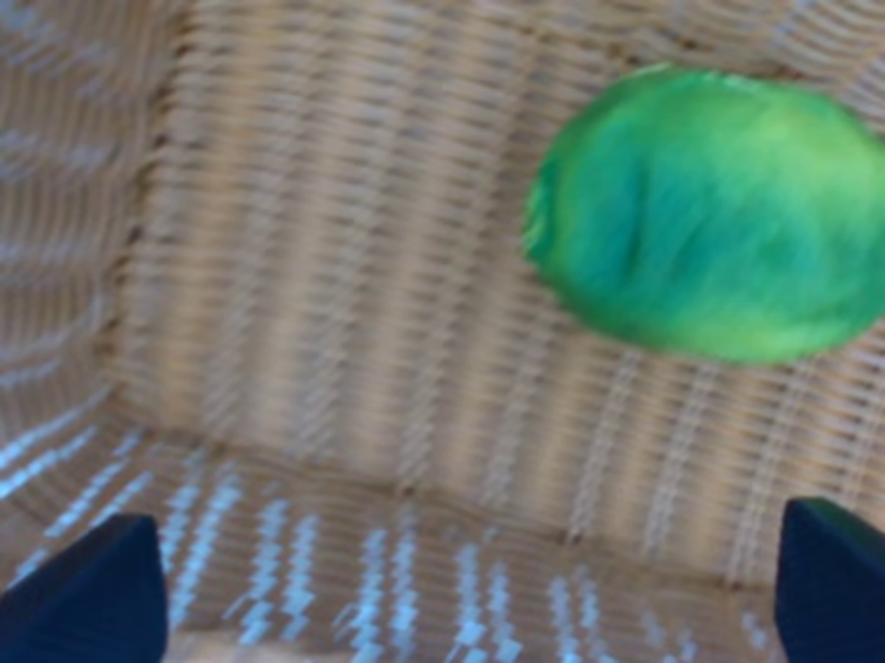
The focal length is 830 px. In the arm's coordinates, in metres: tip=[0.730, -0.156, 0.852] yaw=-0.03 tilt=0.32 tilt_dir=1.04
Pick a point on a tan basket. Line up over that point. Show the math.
Tan basket: pixel (284, 341)
Spot straight below the gripper: (396, 412)
Gap right in the picture ≈ -0.029 m
Gap up in the picture ≈ 0.020 m
Picture right, in the arm's axes = (cos(yaw), sin(yaw)) = (cos(-0.03), sin(-0.03)) = (1.000, -0.030)
Picture up, in the arm's axes = (-sin(yaw), cos(yaw)) = (0.030, 1.000)
Move = gap right × picture right + gap up × picture up = -0.029 × (1.000, -0.030) + 0.020 × (0.030, 1.000) = (-0.028, 0.021) m
Target = tip + move = (0.730, -0.156) + (-0.028, 0.021) = (0.702, -0.135) m
Length of the move = √((-0.028)² + 0.021²) = 0.035 m
Lined up before moving (within 0.02 m)? 0.035 ≥ 0.02, so no
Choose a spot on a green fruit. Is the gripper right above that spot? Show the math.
Green fruit: pixel (705, 221)
Spot straight below the gripper: (396, 412)
Gap right in the picture ≈ 0.056 m
Gap up in the picture ≈ 0.049 m
Picture right, in the arm's axes = (cos(yaw), sin(yaw)) = (cos(-0.03), sin(-0.03)) = (1.000, -0.030)
Picture up, in the arm's axes = (-sin(yaw), cos(yaw)) = (0.030, 1.000)
Move = gap right × picture right + gap up × picture up = 0.056 × (1.000, -0.030) + 0.049 × (0.030, 1.000) = (0.057, 0.047) m
Target = tip + move = (0.730, -0.156) + (0.057, 0.047) = (0.787, -0.109) m
Length of the move = √(0.057² + 0.047²) = 0.074 m
Lined up (within 0.02 m)? 0.074 ≥ 0.02, so no
